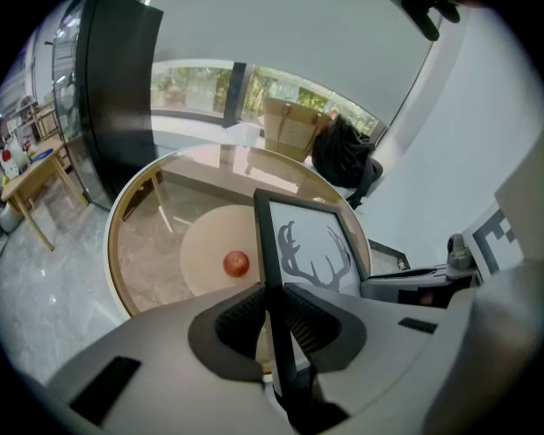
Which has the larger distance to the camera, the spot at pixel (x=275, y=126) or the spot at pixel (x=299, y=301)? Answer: the spot at pixel (x=275, y=126)
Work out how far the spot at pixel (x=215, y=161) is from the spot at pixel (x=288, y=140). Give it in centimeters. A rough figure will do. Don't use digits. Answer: thirty-six centimetres
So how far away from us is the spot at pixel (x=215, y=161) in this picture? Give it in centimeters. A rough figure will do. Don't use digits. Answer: forty-one centimetres
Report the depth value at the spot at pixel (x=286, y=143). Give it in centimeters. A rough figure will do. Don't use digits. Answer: fifty-nine centimetres
